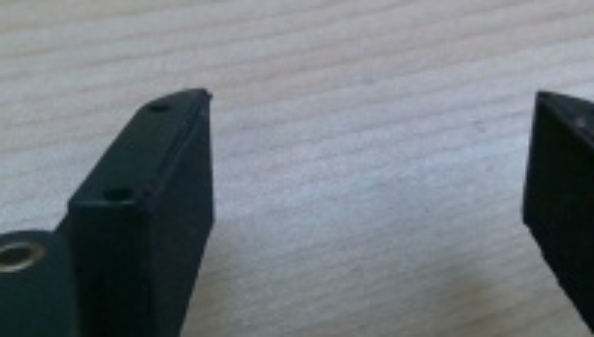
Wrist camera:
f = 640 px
Query: So which is further, the point at (586, 152) or the point at (63, 72)? Answer in a sentence.
Result: The point at (63, 72) sits farther back.
Query: What distance is the point at (506, 291) from the camera at? A rough figure will do. Answer in a sentence.
Result: I'd say 118 millimetres.
Query: From the camera, how far is the point at (60, 75)? A rough figure will do. Tell me briefly.
Result: 131 millimetres, roughly.
Query: Estimate the camera's range to the point at (116, 294). A rough figure will do. Answer in a sentence.
Result: The camera is 71 millimetres from the point at (116, 294).
Query: Straight-line distance, the point at (60, 75) to the point at (583, 75)? A rough figure will do. Tell me briefly.
Result: Just about 113 millimetres.
Query: Using depth, how far is the point at (429, 69) from the point at (506, 291)? A rough figure will do. Tell me briefly.
Result: Roughly 49 millimetres in a straight line.
Query: What's the depth of the point at (429, 69) in this frame? A rough figure will do. Tell me briefly.
Result: 138 millimetres, roughly.
Query: Estimate the distance between the camera and the point at (583, 75). A rough figure will do. Tell me briefly.
Result: Close to 140 millimetres.
